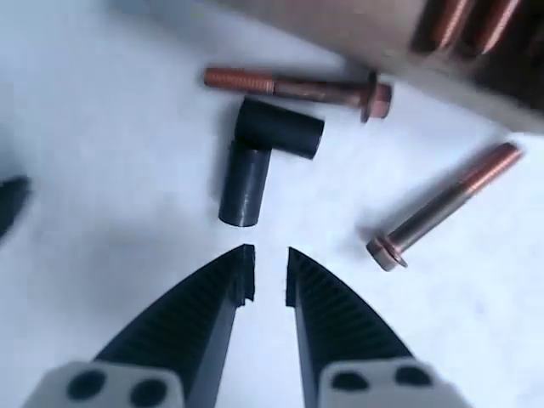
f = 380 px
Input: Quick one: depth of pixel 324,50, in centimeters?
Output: Looks like 15.4 cm.
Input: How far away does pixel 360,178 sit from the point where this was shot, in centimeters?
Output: About 16.7 cm.
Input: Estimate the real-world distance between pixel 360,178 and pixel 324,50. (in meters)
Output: ~0.055 m
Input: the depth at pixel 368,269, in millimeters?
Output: Roughly 180 mm.
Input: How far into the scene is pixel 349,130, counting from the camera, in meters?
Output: Maybe 0.162 m.
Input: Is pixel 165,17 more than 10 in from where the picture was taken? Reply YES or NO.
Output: NO
